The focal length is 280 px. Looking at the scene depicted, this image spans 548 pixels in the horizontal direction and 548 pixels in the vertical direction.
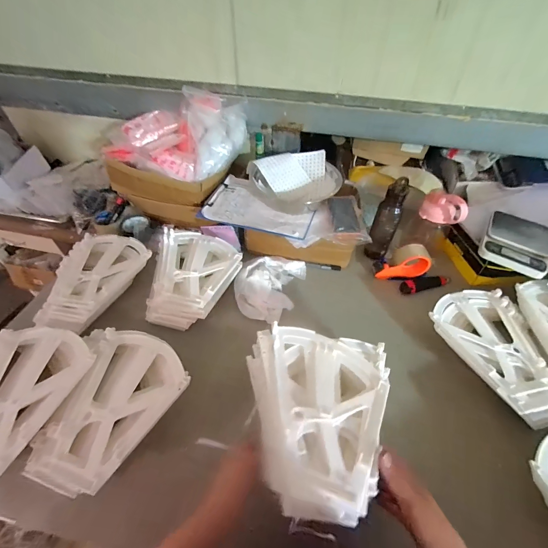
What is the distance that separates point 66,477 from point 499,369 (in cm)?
77.3

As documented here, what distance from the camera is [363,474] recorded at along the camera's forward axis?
1.204ft

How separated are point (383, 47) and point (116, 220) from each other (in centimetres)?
85.8

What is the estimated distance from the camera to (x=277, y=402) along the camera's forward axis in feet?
1.409

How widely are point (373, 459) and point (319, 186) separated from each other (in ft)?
2.218

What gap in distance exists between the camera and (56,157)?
1170 mm

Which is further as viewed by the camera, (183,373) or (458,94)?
(458,94)

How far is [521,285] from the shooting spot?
69.2 centimetres

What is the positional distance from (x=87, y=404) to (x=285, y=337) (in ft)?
1.233

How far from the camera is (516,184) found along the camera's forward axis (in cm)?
85.4

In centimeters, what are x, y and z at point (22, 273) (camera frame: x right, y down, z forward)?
(-105.3, -0.1, 118.4)

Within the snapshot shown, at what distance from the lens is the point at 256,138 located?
0.892 metres

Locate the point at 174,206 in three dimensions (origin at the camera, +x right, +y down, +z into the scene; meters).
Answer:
(-0.308, -0.209, 0.872)

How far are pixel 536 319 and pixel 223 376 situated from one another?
2.406ft

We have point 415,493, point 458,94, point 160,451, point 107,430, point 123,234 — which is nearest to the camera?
point 415,493

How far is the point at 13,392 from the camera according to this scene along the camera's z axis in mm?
514

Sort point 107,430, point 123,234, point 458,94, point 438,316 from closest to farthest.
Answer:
point 107,430, point 438,316, point 458,94, point 123,234

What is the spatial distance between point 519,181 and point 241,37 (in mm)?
899

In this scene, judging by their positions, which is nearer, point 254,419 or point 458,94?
point 254,419

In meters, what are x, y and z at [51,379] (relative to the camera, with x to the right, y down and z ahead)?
(-0.426, 0.203, 0.541)

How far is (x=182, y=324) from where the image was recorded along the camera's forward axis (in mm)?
674

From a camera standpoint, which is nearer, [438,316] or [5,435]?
[5,435]

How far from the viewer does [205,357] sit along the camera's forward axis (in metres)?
0.672
